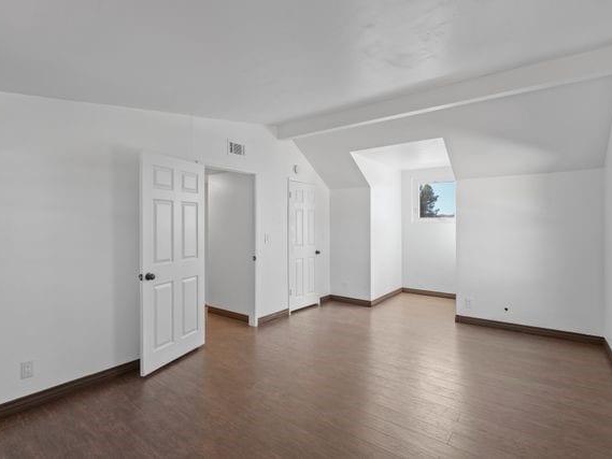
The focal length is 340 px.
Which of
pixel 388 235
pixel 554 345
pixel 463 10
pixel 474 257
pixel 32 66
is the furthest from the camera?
pixel 388 235

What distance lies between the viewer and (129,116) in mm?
3239

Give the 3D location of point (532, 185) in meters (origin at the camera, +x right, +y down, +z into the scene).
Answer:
(2.85, -0.55, 4.15)

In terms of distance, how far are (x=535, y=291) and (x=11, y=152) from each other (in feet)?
18.0

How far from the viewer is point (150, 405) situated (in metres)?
2.61

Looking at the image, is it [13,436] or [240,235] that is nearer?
[13,436]

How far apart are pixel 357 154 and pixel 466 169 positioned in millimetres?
1523

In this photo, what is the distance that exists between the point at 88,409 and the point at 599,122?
5079mm

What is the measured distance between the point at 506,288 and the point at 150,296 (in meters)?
4.25

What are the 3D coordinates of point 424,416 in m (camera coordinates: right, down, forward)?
(0.85, 1.34, 2.38)

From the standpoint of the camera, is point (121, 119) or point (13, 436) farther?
point (121, 119)

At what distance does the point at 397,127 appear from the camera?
13.1ft

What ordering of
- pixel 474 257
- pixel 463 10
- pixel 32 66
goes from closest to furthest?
pixel 463 10, pixel 32 66, pixel 474 257

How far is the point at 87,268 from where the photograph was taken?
2966 mm

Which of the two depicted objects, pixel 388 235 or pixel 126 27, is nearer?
pixel 126 27

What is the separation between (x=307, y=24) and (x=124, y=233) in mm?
2440

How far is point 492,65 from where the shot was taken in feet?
8.74

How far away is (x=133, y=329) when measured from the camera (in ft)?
10.7

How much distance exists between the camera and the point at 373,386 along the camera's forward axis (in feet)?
9.32

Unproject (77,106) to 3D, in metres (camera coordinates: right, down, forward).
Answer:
(-1.93, -1.04, 2.91)

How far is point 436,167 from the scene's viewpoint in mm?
6189

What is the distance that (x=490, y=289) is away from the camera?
4.48 m

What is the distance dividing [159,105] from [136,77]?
0.70m
